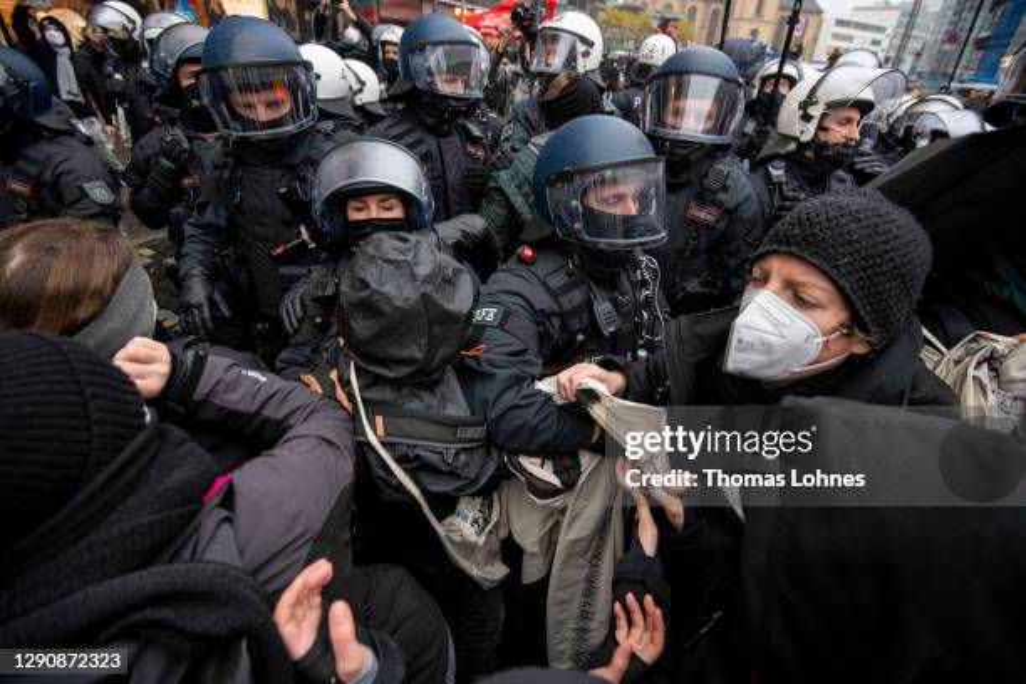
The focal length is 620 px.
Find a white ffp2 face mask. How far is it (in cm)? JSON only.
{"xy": [773, 339], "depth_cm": 82.0}
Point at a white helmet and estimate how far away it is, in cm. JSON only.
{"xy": [837, 98], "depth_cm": 188.3}
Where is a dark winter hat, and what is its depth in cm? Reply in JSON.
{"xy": [860, 253], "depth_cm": 75.4}
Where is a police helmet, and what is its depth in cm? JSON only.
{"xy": [601, 185], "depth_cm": 120.8}
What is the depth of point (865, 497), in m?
0.57
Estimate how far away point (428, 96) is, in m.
1.96
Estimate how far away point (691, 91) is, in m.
1.76
